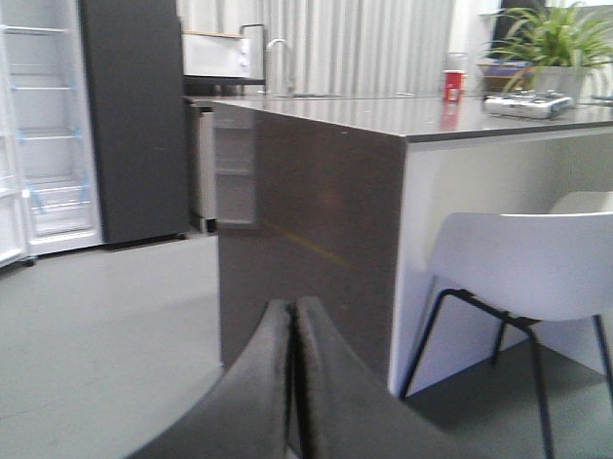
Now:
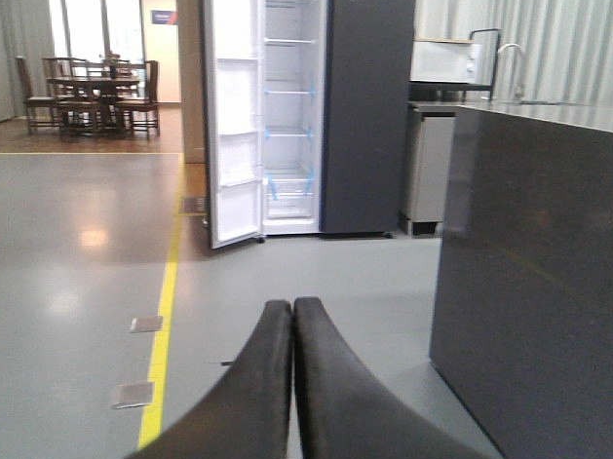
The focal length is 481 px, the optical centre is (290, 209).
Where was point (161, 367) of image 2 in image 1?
out of view
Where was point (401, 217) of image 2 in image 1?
[193, 216]
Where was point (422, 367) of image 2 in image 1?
[213, 375]
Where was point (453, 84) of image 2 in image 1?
[228, 78]
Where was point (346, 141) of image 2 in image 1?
[120, 141]
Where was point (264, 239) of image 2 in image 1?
[34, 261]
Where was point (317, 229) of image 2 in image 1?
[99, 241]
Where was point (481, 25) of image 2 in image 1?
[250, 20]
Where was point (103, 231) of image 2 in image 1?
out of view
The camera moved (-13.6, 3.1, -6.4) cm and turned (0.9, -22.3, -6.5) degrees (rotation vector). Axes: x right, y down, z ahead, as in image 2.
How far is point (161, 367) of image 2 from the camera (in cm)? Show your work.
Match in image 1: out of view, so can't triangulate
Depth ≈ 164.4 cm
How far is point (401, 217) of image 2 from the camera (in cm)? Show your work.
Match in image 1: (193, 216)
Lens distortion: small
Without the rotation = (193, 216) rotated by (-0.9, 22.3, 6.5) degrees = (382, 223)
Disparity in x = 382 − 401 = -19 px
Pixels from centre = 382 − 290 = 92 px
Depth = (focal length × move right − pixels from centre × move ahead) ÷ disparity = (481 × (-13.6) − 92 × (-6.4)) ÷ (-19) = (-6541.6 − (-588.8)) ÷ (-19) = -5952.8 ÷ (-19) = 313.3 cm
